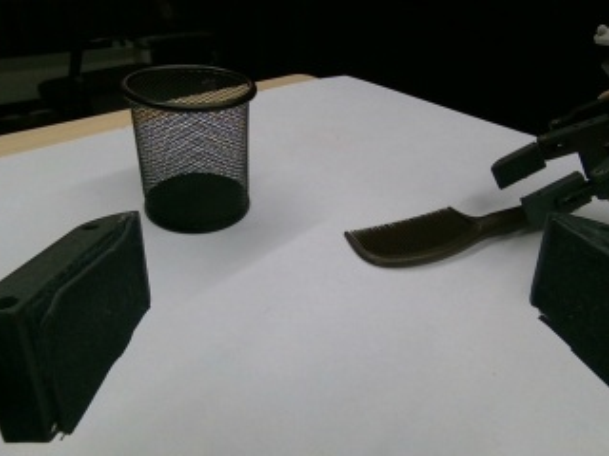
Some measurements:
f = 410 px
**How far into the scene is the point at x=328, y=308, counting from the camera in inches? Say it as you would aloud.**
ten inches

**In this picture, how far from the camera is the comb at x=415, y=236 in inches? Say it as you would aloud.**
thirteen inches

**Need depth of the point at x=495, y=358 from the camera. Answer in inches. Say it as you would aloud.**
nine inches

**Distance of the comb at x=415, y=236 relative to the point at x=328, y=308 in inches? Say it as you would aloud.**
four inches

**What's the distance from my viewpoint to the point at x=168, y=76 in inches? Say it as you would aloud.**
twelve inches

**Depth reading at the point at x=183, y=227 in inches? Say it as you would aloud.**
twelve inches

